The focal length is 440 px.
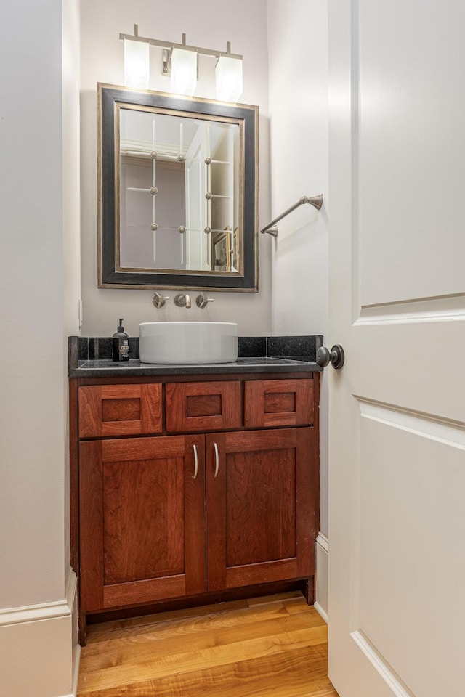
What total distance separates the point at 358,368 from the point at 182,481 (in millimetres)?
744

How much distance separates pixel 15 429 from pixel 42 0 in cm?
110

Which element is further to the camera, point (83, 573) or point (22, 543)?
point (83, 573)

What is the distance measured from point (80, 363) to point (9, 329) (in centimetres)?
53

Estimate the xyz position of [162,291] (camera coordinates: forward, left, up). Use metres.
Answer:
(1.96, 0.31, 0.26)

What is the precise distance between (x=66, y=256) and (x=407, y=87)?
36.9 inches

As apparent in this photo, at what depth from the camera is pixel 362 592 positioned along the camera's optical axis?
972 mm

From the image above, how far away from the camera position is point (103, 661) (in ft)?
4.19

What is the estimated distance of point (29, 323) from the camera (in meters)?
1.13

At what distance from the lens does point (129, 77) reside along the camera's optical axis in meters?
1.87

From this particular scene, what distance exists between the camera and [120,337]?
1732 millimetres

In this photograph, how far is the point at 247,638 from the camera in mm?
1368

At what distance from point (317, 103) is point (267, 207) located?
569 mm

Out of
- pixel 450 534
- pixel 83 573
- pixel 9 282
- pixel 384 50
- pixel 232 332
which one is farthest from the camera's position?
pixel 232 332

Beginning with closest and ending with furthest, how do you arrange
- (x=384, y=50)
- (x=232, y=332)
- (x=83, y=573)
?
(x=384, y=50)
(x=83, y=573)
(x=232, y=332)

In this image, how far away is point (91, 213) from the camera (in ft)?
6.16

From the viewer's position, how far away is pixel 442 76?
0.69m

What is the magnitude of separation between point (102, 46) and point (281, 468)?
1.90m

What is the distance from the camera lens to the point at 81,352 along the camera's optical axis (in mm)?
1774

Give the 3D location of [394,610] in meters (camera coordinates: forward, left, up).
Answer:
(0.85, -0.31, -0.51)

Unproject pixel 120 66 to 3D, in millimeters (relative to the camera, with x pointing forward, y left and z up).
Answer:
(1911, 490, 1232)

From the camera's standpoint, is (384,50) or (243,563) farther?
(243,563)
